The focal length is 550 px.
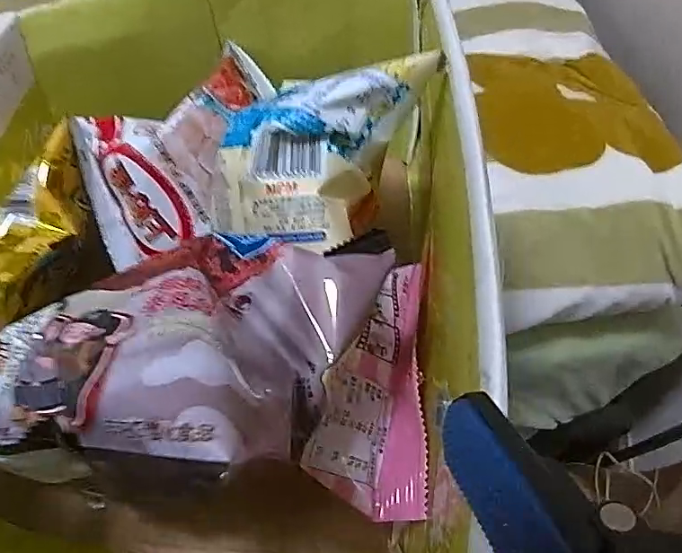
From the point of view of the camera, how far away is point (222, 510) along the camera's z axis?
234 millimetres

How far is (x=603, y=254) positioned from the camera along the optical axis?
0.464 metres

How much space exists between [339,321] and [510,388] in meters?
0.443

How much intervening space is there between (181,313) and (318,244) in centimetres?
7.8

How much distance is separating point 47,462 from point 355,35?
26.4 centimetres

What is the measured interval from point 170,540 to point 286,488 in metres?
0.059

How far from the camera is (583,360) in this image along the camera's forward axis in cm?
52.9

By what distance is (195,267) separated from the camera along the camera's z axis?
0.147 metres

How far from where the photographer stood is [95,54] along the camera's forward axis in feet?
0.955

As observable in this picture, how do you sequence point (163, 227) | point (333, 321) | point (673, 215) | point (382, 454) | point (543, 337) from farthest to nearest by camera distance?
point (543, 337)
point (673, 215)
point (163, 227)
point (382, 454)
point (333, 321)

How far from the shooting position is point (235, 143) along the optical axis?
21.5 cm

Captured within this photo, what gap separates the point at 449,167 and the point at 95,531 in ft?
0.747

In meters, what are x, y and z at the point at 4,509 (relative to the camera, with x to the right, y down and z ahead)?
(-0.165, 0.126, 0.227)

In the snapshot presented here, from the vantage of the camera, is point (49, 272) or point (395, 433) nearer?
point (395, 433)

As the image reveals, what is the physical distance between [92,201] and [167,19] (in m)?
0.118

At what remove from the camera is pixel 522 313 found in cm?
48.0

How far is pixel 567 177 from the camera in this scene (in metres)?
0.492

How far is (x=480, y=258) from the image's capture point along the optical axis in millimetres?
161

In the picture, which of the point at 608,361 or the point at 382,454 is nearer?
the point at 382,454

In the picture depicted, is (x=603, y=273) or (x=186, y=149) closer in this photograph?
(x=186, y=149)

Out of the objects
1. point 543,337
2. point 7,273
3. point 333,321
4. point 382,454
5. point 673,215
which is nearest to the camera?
point 333,321

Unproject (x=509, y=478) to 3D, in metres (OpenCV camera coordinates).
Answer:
(0.031, 0.035, 0.089)

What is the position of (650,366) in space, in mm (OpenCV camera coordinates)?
(365, 106, 563)
